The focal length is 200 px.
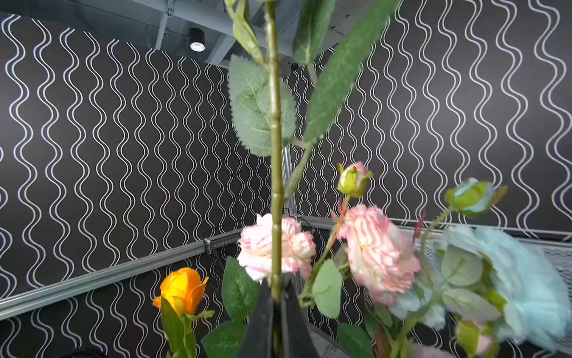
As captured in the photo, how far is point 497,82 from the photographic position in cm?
38.1

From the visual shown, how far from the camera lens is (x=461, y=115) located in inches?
16.73

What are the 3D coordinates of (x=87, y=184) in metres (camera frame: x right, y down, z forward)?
(-0.443, 0.023, 0.471)

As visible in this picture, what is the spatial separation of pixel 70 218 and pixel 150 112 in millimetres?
298

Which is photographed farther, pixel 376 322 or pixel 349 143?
pixel 349 143

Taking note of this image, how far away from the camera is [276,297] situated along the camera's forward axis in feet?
0.256

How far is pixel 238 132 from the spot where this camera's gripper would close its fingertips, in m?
0.072

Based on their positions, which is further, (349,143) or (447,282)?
(349,143)

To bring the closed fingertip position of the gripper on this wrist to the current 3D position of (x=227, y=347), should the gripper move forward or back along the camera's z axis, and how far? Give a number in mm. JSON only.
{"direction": "forward", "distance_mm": 79}

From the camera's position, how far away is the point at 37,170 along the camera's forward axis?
0.425 m

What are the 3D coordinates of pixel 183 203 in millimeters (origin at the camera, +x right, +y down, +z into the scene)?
(-274, 84, 599)

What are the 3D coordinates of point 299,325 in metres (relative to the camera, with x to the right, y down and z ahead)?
(0.008, 0.046, 0.065)

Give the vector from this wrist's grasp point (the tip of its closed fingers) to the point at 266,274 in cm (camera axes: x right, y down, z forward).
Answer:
(-0.7, 3.2, 8.2)

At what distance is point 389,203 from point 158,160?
652 millimetres

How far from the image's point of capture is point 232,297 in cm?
18.5

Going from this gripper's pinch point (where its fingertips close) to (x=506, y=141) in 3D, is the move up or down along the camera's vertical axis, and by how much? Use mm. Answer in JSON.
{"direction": "up", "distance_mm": 108}

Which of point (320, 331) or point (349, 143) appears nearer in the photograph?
point (349, 143)

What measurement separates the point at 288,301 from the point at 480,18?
0.607m

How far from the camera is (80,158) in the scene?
1.526ft

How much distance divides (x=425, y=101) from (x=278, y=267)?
1.850 feet

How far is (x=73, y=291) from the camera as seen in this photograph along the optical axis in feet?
1.413

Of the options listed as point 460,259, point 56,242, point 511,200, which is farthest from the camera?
point 56,242

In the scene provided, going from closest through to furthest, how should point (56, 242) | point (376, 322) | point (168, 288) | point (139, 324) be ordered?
point (376, 322), point (168, 288), point (56, 242), point (139, 324)

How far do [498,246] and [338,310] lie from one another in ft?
0.414

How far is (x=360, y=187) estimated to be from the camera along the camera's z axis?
191 mm

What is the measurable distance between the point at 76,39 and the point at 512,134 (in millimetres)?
942

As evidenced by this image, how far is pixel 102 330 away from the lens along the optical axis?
0.475 meters
